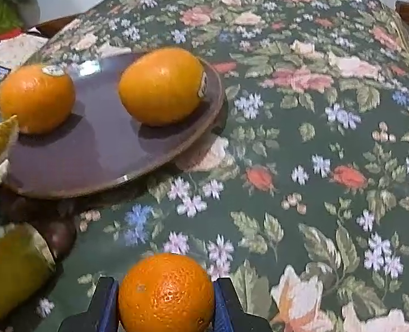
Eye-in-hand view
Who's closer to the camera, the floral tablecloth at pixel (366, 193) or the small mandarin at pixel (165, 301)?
the small mandarin
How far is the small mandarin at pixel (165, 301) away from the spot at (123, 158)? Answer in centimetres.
~15.1 cm
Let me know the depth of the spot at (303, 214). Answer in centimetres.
~18.7 cm
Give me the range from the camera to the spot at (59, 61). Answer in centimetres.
~45.5 cm
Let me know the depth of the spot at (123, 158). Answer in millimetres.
~233 mm
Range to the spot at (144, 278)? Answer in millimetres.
~103 mm
